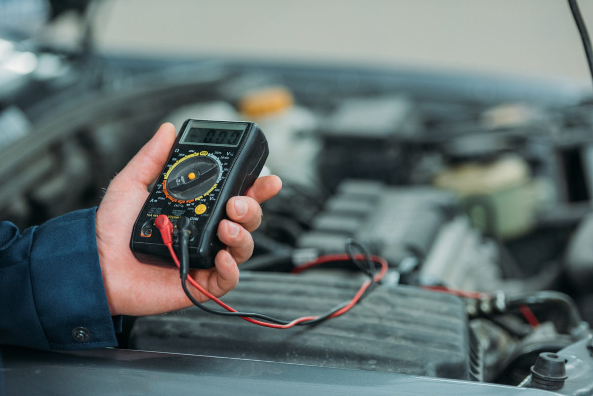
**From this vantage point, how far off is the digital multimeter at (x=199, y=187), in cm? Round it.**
66 centimeters.

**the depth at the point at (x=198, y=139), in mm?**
Roughly 699 millimeters.

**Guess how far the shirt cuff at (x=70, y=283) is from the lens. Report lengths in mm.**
Maybe 642 millimeters.

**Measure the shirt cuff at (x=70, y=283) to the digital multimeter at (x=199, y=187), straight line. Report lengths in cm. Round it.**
12 centimeters or so.

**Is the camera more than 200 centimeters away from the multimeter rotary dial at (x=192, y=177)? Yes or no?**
no

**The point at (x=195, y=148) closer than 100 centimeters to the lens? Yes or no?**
yes

